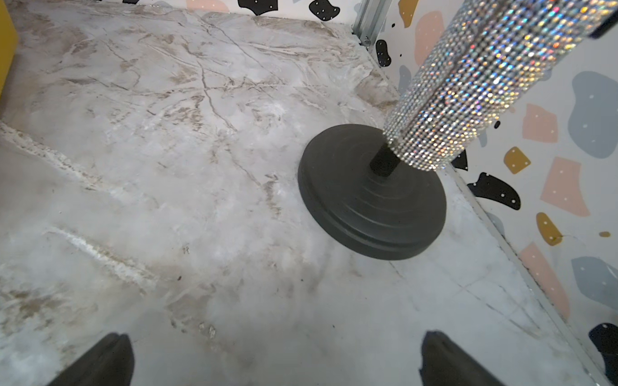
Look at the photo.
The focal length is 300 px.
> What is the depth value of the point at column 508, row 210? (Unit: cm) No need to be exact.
32
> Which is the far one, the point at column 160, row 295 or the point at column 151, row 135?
point at column 151, row 135
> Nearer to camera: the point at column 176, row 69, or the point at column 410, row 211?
point at column 410, row 211
